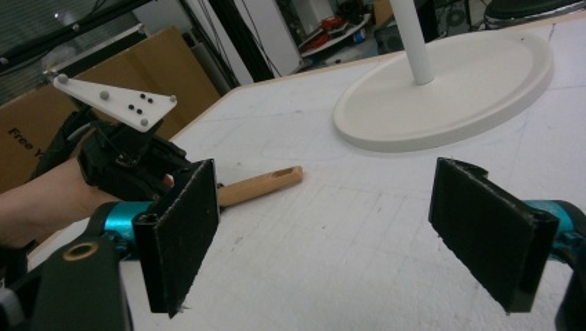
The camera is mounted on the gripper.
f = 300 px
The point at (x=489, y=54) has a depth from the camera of 29.7 centimeters.
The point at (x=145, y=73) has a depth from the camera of 184.4 centimeters.
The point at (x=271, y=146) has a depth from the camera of 39.1 centimeters.
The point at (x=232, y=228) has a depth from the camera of 28.7 centimeters.
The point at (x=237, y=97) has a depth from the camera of 67.5 centimeters.
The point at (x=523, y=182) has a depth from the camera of 18.4 centimeters.
